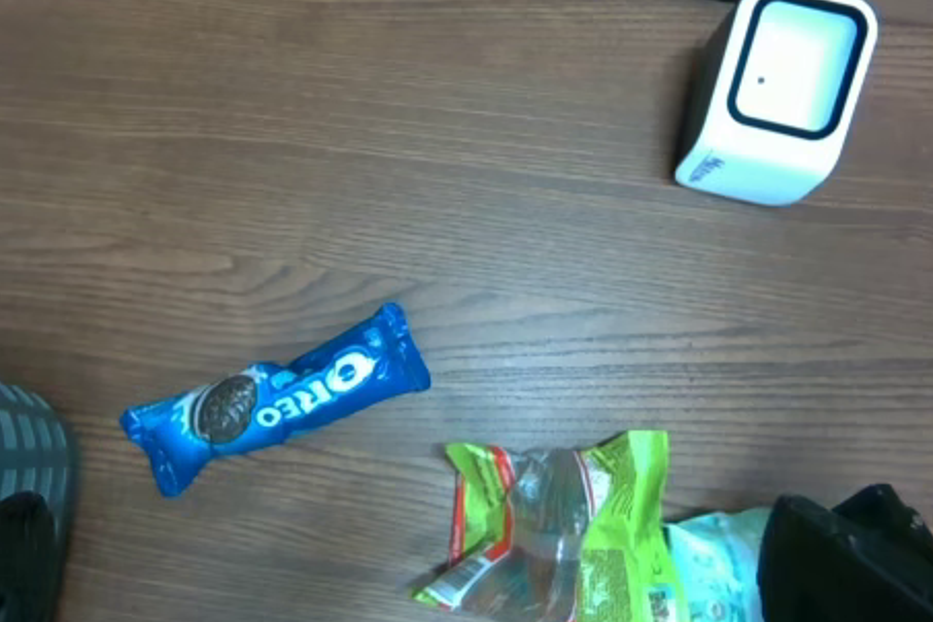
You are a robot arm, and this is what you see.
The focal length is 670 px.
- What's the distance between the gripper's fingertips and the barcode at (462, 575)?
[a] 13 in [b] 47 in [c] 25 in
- [a]
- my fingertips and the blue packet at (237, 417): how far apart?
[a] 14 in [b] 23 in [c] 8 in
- [a]
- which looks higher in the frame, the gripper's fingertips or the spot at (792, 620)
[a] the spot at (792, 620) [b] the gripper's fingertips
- [b]
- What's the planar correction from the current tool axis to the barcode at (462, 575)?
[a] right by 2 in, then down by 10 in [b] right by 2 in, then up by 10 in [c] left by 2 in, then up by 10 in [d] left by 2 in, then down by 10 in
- [a]
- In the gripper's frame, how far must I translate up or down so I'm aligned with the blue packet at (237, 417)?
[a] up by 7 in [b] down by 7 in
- [b]
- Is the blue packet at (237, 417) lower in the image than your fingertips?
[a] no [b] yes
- [a]
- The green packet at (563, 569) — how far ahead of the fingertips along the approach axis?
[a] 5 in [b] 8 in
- [b]
